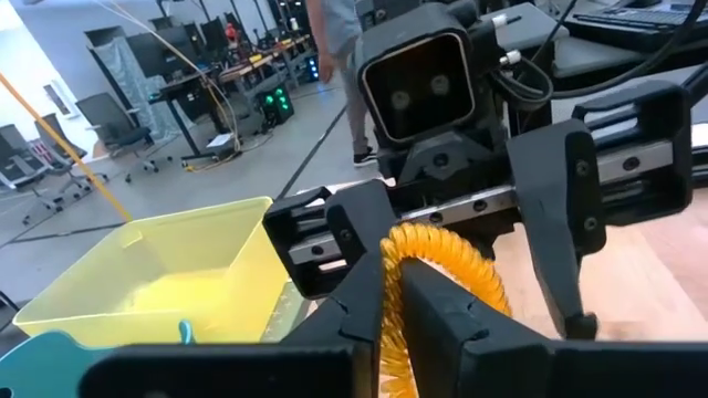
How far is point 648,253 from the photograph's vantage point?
0.389 metres

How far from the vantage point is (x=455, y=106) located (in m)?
0.161

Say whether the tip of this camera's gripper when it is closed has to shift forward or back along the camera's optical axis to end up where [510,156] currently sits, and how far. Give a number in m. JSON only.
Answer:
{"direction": "forward", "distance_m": 0.028}

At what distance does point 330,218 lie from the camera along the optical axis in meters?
0.153

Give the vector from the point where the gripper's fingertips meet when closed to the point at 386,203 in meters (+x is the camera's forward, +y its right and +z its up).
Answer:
(0.037, 0.002, 0.018)

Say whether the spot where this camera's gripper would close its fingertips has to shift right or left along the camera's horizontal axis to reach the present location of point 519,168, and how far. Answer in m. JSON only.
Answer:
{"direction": "right", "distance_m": 0.051}

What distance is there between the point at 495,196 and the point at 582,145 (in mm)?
38

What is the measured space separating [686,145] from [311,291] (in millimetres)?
174

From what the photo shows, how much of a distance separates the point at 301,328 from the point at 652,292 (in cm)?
42.3

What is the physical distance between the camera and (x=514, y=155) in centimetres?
13.6

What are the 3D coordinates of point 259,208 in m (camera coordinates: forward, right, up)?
(0.313, -0.085, -0.005)

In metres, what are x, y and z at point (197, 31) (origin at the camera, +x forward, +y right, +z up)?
(4.126, -1.852, 1.989)

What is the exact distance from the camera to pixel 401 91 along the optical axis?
156 mm

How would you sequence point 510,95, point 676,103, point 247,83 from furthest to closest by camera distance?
point 247,83
point 510,95
point 676,103

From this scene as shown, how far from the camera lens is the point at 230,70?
4.344m

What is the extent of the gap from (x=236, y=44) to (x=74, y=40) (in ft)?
6.837

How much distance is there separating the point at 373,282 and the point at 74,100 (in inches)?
244.50

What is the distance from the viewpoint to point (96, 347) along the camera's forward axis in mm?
253

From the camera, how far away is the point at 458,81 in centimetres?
15.4

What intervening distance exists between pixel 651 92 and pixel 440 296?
5.13 inches

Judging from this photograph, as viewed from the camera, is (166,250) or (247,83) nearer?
(166,250)

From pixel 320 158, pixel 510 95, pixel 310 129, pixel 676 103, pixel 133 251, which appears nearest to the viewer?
pixel 676 103

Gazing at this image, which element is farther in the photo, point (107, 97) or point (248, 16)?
point (248, 16)

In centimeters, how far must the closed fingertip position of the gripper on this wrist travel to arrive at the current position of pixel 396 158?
7.4

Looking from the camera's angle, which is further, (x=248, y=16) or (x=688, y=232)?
(x=248, y=16)

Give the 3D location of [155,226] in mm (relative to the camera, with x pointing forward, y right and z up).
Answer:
(356, -202, -24)

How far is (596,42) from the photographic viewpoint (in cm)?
84.9
